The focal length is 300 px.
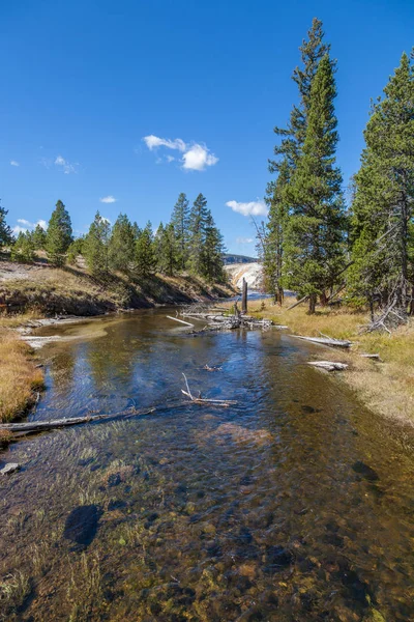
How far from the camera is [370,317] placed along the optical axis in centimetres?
2175

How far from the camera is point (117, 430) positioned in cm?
884

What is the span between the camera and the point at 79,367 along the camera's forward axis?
50.4 feet

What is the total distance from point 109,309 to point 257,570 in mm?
42398

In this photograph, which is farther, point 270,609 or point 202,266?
point 202,266

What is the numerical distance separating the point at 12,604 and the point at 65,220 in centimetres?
6257

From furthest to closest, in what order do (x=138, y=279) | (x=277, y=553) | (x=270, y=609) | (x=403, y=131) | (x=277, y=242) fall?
(x=138, y=279)
(x=277, y=242)
(x=403, y=131)
(x=277, y=553)
(x=270, y=609)

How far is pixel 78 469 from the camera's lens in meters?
6.98

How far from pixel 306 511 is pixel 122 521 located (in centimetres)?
353

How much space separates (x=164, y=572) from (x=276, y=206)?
3620cm

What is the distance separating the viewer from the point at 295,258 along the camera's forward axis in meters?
27.8

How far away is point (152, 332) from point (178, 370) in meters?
12.0

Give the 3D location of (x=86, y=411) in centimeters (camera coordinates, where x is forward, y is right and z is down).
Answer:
(1023, -418, 346)

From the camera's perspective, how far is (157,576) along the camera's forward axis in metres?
4.48

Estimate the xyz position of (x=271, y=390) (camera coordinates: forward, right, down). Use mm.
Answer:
(12367, 2709, 3316)

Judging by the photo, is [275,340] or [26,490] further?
[275,340]

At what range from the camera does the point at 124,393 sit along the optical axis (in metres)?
12.0

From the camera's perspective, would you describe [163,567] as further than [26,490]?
No

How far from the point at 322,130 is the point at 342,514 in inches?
1199

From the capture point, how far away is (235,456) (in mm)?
7645

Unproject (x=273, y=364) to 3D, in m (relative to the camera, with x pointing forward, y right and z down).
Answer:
(16.06, 3.63, 2.90)

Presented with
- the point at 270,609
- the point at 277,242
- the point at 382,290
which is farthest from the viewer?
the point at 277,242

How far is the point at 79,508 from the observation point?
227 inches
